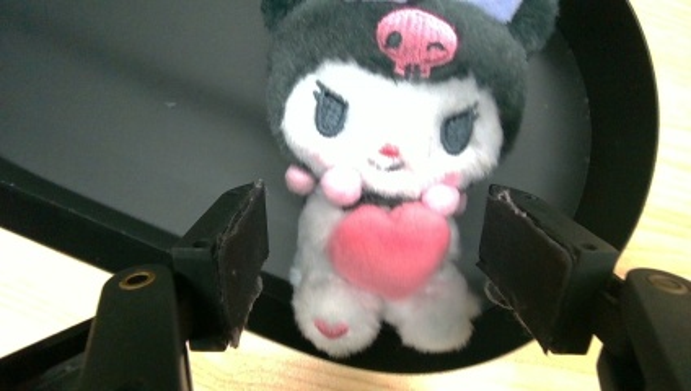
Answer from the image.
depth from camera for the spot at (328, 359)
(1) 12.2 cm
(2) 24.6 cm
1
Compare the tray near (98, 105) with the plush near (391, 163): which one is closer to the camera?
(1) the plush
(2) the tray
1
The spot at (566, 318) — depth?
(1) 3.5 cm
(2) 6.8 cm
2
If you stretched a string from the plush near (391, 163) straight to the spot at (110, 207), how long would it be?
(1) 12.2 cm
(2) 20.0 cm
1
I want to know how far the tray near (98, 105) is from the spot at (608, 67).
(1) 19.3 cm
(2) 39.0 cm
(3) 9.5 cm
1
